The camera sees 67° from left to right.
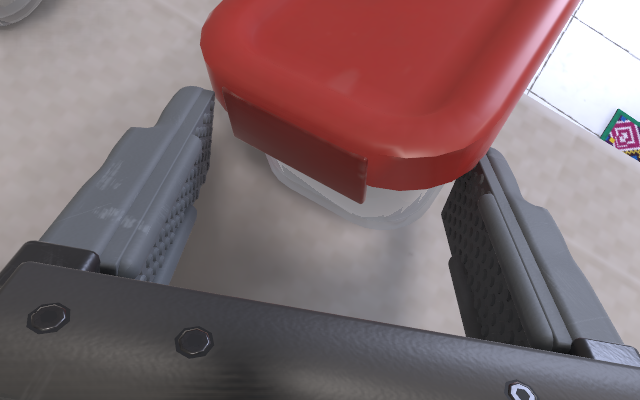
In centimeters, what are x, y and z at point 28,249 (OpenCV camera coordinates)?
(-4.7, 0.8, 7.7)

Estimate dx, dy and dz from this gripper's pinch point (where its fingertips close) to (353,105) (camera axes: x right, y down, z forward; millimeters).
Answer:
(4, -12, -22)

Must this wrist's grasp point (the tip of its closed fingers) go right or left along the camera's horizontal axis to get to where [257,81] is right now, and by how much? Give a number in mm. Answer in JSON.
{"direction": "left", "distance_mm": 23}

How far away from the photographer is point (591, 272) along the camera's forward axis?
9.36 inches

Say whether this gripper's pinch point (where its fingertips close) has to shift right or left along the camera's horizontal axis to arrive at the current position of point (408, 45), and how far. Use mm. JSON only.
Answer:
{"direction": "right", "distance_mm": 22}

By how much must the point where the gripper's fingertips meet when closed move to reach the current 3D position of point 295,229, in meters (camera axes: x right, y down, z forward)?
(-0.016, 0.028, 0.072)

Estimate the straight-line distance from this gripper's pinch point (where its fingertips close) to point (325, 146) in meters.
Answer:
0.021

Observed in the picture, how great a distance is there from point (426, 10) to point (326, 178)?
6.6 centimetres

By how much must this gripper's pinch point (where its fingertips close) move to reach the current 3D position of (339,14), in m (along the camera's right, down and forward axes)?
(0.001, -0.047, 0.005)

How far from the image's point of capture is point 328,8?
6.30 inches

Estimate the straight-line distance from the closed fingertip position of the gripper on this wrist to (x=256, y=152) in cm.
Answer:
8.7

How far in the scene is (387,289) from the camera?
22.4 centimetres

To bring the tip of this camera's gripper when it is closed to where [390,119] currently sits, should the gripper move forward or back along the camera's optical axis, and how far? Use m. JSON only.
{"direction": "back", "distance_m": 0.026}

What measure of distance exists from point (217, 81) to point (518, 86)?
8.6cm

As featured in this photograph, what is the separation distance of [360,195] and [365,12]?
63 millimetres

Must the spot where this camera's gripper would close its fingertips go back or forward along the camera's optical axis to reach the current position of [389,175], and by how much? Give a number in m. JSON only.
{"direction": "back", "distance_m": 0.023}

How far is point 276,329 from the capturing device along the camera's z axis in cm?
6.4

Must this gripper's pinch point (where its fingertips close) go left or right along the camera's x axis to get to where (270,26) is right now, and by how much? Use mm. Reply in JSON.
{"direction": "left", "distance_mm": 21}

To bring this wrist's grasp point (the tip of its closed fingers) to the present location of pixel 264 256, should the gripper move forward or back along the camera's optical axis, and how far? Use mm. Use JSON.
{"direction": "forward", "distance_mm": 68}

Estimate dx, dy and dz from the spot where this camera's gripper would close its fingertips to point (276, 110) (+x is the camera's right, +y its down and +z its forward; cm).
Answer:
(-1.7, -1.1, -1.9)
